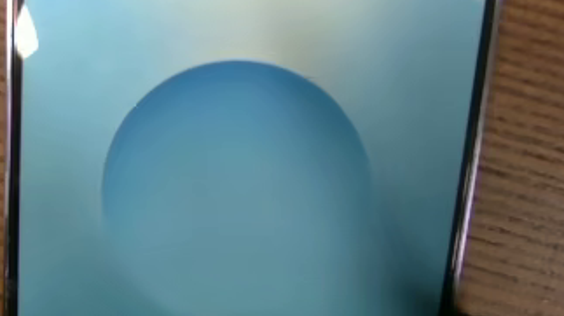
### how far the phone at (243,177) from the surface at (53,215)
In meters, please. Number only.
0.03

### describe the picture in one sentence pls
A blurry close-up of a dark-edged device with a blue screen showing a large rounded shape, lying on a brown wood-grain surface.

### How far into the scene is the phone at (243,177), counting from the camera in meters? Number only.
0.09

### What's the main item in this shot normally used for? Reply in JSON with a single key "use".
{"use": "displaying content on a screen"}

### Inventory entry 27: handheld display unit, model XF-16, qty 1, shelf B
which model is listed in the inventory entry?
XF-16

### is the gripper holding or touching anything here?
nothing that can be seen

